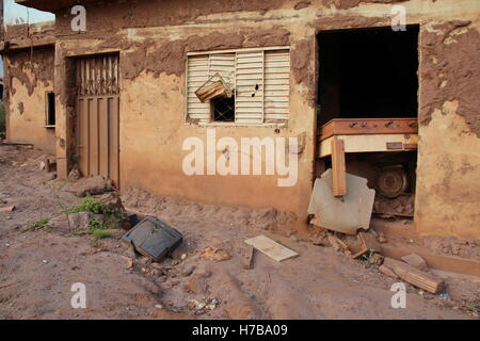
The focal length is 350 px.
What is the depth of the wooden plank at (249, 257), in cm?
445.9
